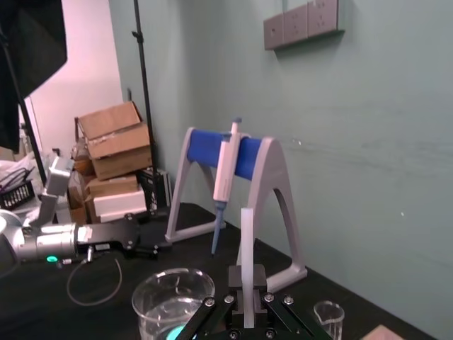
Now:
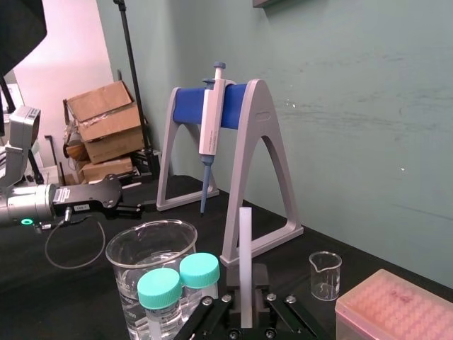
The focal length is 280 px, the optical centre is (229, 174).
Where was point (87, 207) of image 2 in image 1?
[107, 246]
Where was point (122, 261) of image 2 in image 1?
[145, 309]
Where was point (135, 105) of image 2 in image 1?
[144, 126]
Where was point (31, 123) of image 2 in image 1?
[68, 175]
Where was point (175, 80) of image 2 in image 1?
[185, 107]
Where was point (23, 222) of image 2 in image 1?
[48, 259]
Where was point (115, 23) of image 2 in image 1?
[128, 45]
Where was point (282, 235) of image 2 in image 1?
[287, 277]
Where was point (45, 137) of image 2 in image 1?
[53, 149]
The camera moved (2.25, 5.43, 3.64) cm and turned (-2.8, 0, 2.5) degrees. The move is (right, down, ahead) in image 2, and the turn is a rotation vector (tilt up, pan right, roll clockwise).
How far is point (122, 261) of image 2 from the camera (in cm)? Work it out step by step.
In image 1: (145, 309)
Lens distortion: small
Without the rotation = (145, 309) rotated by (2.8, 0, -2.5) degrees = (152, 296)
Disparity in y = 296 - 261 = 35 px
Pixels from centre = 296 - 174 = 122 px
Depth = (focal length * move down - pixels from centre * move ahead) / disparity = (280 * 5.43 - 122 * 3.64) / 35 = (1520.4 - 444.08) / 35 = 1076.32 / 35 = 30.8 cm
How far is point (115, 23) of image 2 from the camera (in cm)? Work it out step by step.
In image 1: (128, 45)
Lens distortion: small
Without the rotation = (128, 45) rotated by (2.8, 0, -2.5) degrees = (120, 33)
Disparity in y = 33 - 23 = 10 px
Pixels from centre = 33 - 174 = -141 px
Depth = (focal length * move down - pixels from centre * move ahead) / disparity = (280 * 5.43 - (-141) * 3.64) / 10 = (1520.4 - (-513.24)) / 10 = 2033.64 / 10 = 203.4 cm
